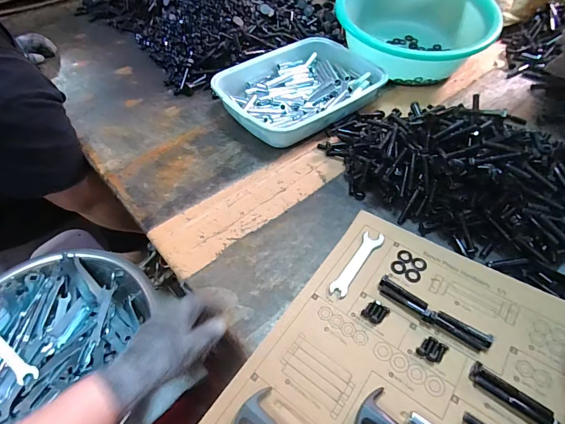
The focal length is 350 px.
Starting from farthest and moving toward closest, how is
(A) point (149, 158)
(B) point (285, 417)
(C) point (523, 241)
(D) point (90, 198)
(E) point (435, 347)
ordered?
(D) point (90, 198) > (A) point (149, 158) > (C) point (523, 241) > (E) point (435, 347) > (B) point (285, 417)

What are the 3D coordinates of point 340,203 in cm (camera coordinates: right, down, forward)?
(9.3, -1.4, 57.0)

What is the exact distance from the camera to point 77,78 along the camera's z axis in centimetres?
86.7

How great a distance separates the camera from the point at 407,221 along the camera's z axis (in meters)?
0.551

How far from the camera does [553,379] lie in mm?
365

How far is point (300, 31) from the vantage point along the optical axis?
0.958 metres

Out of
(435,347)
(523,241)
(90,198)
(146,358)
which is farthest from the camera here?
(90,198)

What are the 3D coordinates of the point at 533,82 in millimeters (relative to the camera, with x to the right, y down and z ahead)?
(582, -300, 813)

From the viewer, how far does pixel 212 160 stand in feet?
2.125

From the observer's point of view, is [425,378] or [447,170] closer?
[425,378]

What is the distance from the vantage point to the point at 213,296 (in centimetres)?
46.6

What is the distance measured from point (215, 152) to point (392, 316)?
0.425 m

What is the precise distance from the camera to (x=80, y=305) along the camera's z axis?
0.652 metres

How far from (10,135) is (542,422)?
0.826 meters

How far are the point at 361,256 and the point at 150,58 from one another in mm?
792

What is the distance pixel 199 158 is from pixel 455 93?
58.6 cm

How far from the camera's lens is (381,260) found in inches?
18.46

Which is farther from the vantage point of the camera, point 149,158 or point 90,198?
point 90,198

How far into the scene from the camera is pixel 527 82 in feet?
2.683

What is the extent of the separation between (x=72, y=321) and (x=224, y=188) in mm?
371

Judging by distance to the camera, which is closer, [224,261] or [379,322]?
[379,322]

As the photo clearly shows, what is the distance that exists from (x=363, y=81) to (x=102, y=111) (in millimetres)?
574

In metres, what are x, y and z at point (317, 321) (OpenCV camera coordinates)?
(0.042, 0.130, 0.415)
